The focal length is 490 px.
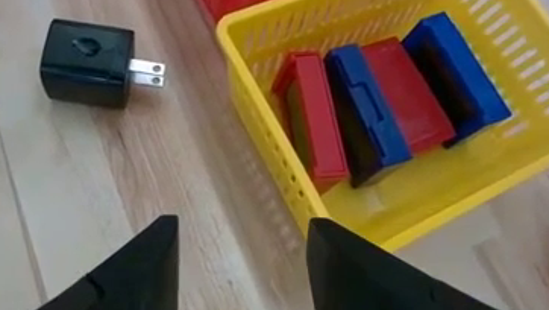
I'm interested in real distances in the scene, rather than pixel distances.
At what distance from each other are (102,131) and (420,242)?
0.166 meters

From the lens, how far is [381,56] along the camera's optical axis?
26.4cm

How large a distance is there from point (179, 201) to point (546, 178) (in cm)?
19.9

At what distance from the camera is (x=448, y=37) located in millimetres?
258

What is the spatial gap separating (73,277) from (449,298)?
0.175m

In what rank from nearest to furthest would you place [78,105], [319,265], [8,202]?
1. [319,265]
2. [8,202]
3. [78,105]

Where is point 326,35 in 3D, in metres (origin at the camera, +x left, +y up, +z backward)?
(-0.025, 0.060, -0.254)

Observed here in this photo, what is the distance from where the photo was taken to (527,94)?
0.266 meters

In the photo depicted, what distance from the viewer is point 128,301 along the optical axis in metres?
0.065

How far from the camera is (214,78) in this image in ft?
0.844

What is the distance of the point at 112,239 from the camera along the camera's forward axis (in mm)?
215

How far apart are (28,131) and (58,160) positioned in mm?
21

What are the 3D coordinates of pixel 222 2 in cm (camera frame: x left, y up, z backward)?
(2.6, 7.3, -23.5)

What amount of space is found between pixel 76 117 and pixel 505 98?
0.219 meters

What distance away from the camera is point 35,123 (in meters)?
0.223

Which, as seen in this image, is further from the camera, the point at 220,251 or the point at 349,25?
the point at 349,25

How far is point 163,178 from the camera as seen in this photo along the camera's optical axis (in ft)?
0.757

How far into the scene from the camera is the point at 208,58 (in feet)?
0.855

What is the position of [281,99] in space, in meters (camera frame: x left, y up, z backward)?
(-0.002, 0.029, -0.257)

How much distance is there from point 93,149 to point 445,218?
0.155 m

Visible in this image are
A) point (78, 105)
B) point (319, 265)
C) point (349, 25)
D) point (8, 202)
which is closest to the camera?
point (319, 265)

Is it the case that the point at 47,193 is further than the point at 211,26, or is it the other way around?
the point at 211,26

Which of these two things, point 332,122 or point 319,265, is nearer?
point 319,265
